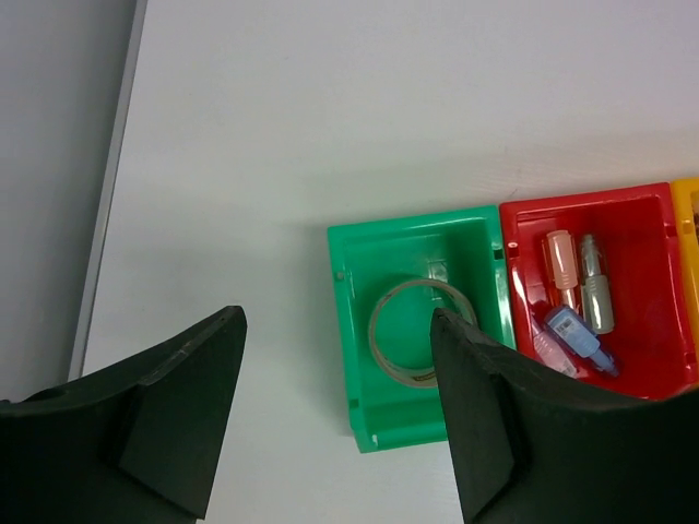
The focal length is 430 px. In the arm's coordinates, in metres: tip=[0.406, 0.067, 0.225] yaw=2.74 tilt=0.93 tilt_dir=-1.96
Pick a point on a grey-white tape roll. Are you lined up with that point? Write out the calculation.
Grey-white tape roll: at (423, 377)
Spot straight below the gripper: (349, 301)
Gap right in the picture ≈ 0.058 m
Gap up in the picture ≈ -0.061 m
Picture right, in the arm's axes = (cos(yaw), sin(yaw)) = (cos(2.74), sin(2.74)) = (-0.920, 0.391)
Picture up, in the arm's axes = (-sin(yaw), cos(yaw)) = (-0.391, -0.920)
Move = gap right * picture right + gap up * picture up = 0.058 * (-0.920, 0.391) + (-0.061) * (-0.391, -0.920) = (-0.030, 0.079) m
Goal = tip + move = (0.406, 0.067) + (-0.030, 0.079) = (0.376, 0.146) m
Distance to move = sqrt((-0.030)^2 + 0.079^2) = 0.085 m
Lined up (within 0.02 m)? 0.085 >= 0.02, so no
